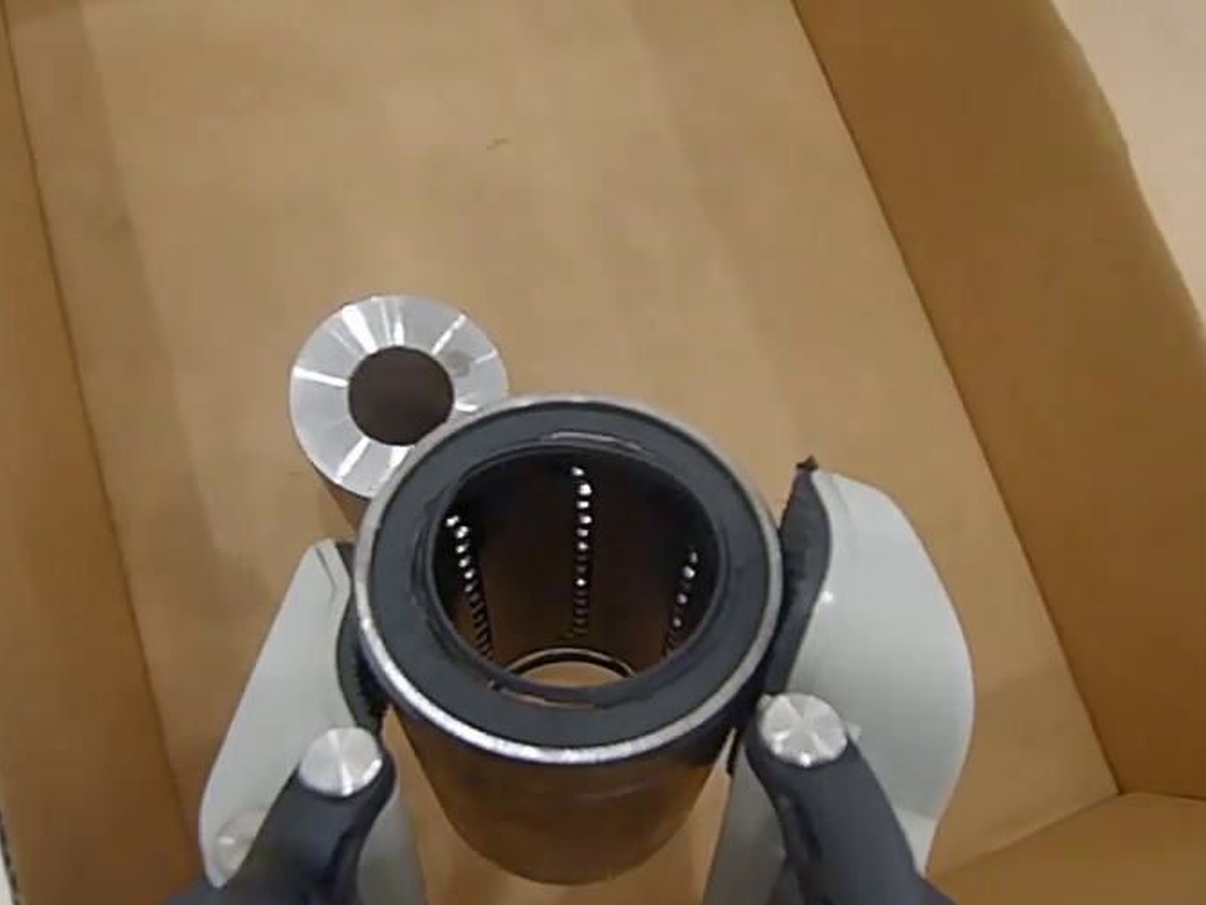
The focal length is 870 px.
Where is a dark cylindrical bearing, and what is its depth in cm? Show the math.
Location: (561, 776)
Endpoints: (404, 721), (771, 522)
Size in pixels = √((771 - 404)² + (721 - 522)²) = 417 px
Actual size ≈ 5.0 cm
Depth = focal length × actual size / size in pixels = 870 × 5.0 / 417 = 10.4 cm
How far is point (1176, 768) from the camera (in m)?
0.18
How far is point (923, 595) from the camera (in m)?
0.10
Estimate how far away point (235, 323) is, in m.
0.20
